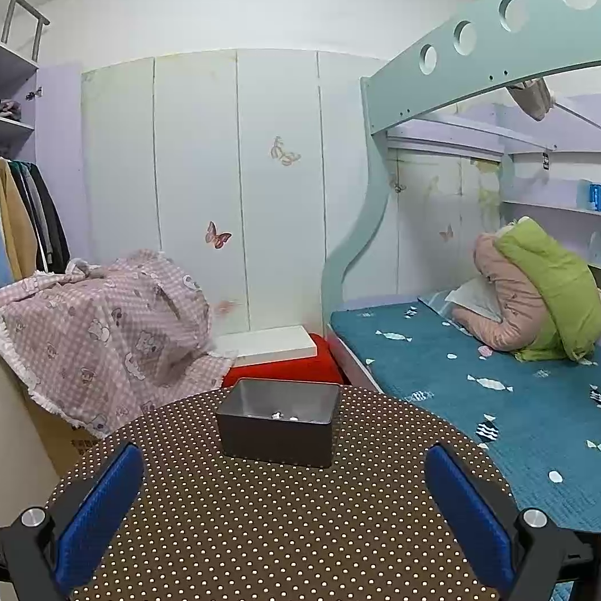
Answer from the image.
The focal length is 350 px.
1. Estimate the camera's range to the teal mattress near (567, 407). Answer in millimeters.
832
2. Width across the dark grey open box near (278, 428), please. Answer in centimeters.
14.0
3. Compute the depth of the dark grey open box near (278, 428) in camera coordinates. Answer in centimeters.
39.5
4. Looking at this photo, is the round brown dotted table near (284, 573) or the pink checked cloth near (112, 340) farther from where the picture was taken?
pink checked cloth
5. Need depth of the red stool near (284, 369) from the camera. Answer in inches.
58.2
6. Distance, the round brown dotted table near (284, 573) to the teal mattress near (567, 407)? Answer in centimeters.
106.3
